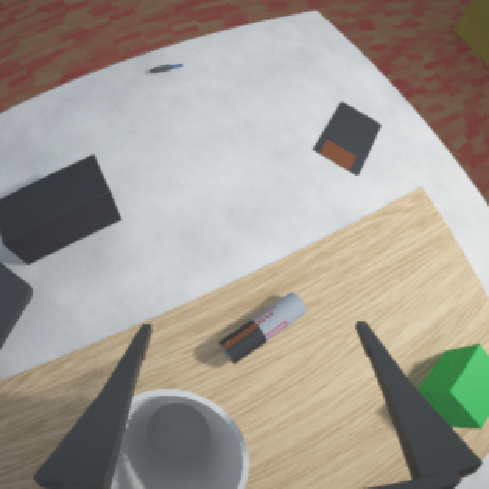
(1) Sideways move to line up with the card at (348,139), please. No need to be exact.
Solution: Right by 11 centimetres
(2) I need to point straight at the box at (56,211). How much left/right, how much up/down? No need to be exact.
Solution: Left by 14 centimetres, up by 2 centimetres
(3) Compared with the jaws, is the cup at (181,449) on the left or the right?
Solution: Left
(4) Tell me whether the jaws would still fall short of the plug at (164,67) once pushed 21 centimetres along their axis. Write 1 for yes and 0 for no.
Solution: 1
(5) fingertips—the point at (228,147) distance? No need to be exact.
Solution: ~22 centimetres
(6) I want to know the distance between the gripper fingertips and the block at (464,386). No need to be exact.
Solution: ~19 centimetres
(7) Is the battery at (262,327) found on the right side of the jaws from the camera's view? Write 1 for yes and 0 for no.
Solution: 1
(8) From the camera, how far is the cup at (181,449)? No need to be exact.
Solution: ~24 centimetres
